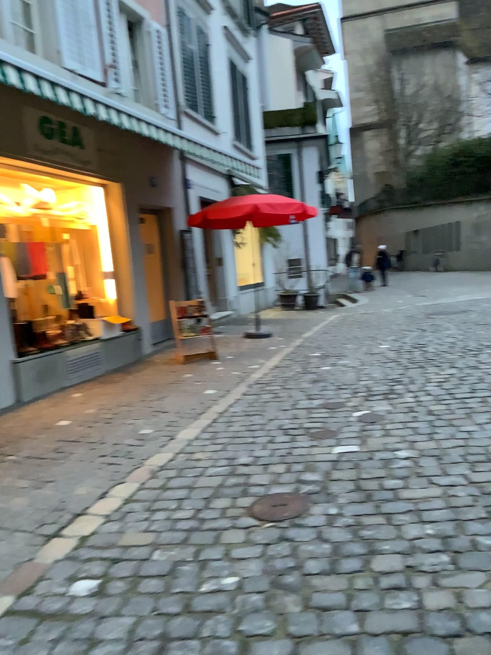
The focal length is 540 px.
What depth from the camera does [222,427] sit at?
13.5 feet

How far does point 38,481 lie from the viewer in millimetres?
3363

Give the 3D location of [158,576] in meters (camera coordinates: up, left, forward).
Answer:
(-1.07, 0.36, 2.28)

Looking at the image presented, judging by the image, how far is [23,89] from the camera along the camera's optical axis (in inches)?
141

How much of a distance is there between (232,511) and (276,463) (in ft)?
2.06

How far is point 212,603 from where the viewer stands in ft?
6.70

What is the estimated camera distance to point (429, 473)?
2.92 meters

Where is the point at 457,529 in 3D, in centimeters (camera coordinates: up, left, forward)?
(-90, -91, 233)

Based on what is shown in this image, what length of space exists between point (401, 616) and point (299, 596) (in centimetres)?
38

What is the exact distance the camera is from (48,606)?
7.12 ft

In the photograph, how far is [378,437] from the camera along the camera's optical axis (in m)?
3.56

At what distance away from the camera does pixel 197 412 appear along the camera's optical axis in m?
4.54

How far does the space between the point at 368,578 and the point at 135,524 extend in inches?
48.4

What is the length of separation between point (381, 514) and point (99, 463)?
191 centimetres

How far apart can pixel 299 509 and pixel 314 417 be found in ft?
4.90

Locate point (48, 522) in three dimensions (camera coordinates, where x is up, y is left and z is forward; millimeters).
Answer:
(-1055, 1025, 2848)

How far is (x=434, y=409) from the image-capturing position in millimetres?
3971
